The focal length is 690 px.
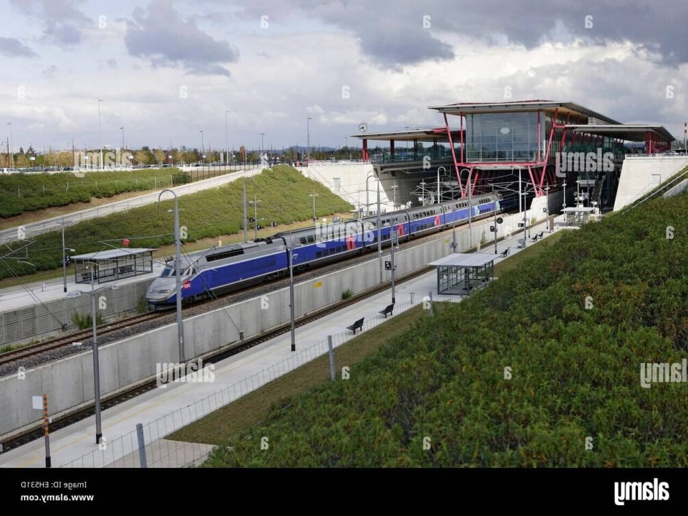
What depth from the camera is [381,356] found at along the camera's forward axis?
2012cm

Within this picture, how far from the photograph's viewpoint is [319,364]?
94.7 feet

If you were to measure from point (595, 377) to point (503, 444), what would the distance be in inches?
128

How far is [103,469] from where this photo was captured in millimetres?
8207

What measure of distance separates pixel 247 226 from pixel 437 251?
24.2m

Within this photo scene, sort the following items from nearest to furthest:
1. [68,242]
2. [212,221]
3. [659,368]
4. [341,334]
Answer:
[659,368]
[341,334]
[68,242]
[212,221]

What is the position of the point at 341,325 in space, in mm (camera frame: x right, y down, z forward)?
(-142, 3523, 36125)

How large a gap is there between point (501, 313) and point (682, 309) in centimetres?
475

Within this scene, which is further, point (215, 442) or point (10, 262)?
point (10, 262)

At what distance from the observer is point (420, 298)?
43.3m

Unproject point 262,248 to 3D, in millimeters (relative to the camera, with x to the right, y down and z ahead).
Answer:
(-5392, -611, 45789)

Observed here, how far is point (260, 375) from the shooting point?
27724 mm

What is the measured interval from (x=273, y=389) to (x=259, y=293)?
1708 centimetres

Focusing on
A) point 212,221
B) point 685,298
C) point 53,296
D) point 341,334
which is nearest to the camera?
point 685,298

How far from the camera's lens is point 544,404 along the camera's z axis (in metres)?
13.1

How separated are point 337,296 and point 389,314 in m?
5.94

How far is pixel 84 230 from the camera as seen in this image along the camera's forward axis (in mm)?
63067

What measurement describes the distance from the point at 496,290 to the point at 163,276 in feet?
70.9

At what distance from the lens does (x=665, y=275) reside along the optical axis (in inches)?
807

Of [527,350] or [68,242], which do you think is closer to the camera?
[527,350]

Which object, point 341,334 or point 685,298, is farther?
point 341,334

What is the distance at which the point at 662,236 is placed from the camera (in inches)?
984

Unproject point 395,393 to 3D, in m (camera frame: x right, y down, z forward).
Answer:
(1.09, 2.88, 14.71)
